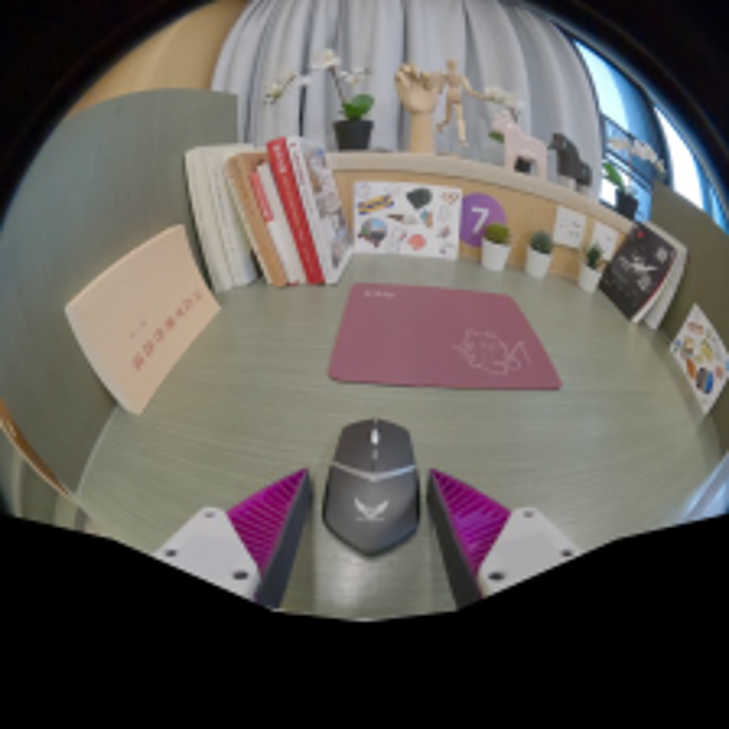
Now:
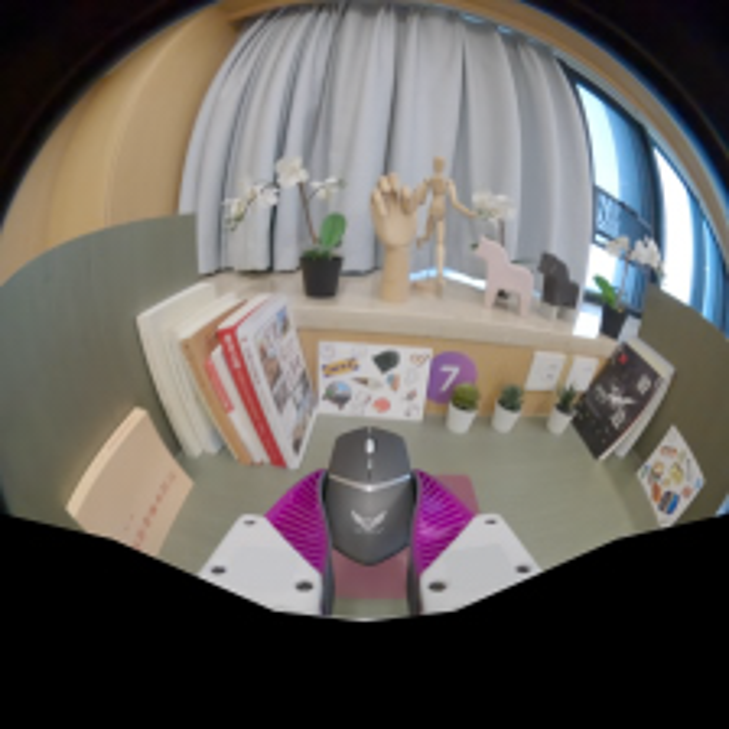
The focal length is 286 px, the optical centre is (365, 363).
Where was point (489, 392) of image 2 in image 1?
[519, 237]
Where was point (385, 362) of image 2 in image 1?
[418, 200]
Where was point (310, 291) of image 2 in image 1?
[343, 145]
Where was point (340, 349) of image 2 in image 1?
[375, 188]
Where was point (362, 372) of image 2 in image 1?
[397, 209]
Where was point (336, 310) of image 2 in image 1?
[370, 155]
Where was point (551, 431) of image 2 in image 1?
[583, 288]
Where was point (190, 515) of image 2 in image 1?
[213, 333]
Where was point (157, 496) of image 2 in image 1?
[179, 309]
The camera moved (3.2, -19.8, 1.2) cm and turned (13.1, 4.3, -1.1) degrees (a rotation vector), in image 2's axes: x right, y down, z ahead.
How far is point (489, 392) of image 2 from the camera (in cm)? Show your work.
In image 1: (519, 237)
Lens distortion: too large to triangulate
Depth by eye: about 56.5 cm
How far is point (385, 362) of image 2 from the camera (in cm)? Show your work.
In image 1: (418, 200)
Lens distortion: too large to triangulate
Depth by eye: about 53.8 cm
